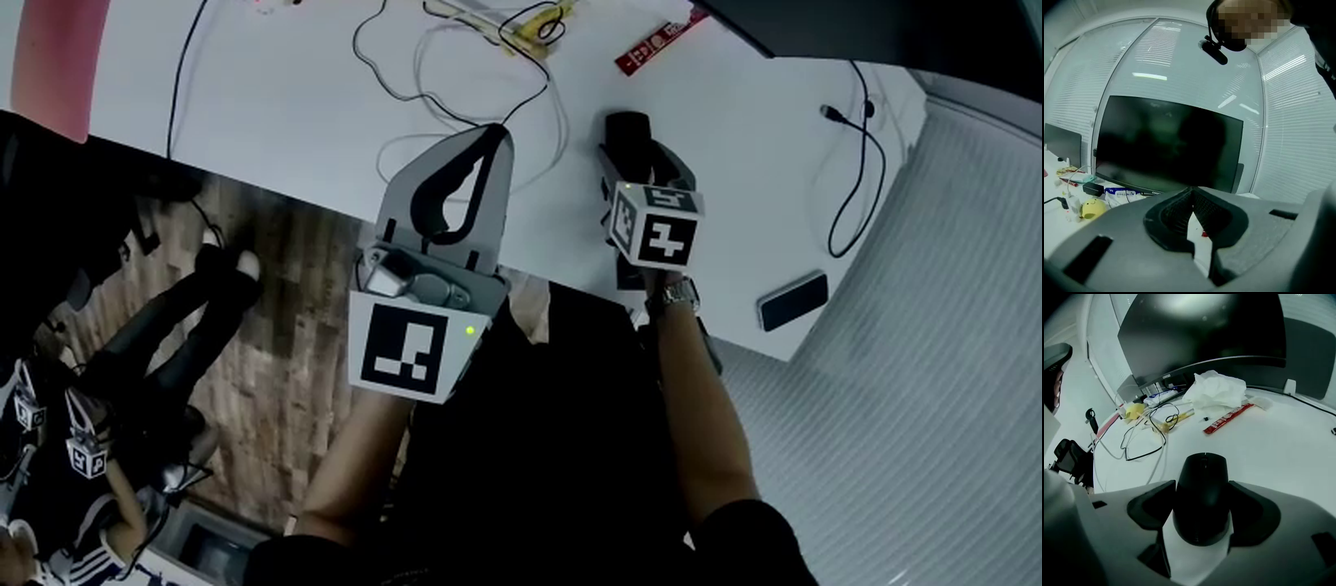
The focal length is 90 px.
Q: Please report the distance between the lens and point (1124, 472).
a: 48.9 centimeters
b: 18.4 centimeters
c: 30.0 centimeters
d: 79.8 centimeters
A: b
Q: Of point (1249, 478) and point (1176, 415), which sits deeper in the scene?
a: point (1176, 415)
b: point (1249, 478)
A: a
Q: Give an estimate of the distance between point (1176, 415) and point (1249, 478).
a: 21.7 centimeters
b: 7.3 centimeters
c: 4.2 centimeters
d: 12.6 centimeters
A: a
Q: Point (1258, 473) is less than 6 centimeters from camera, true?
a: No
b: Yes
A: a
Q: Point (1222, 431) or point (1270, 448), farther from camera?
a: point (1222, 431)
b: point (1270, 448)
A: a
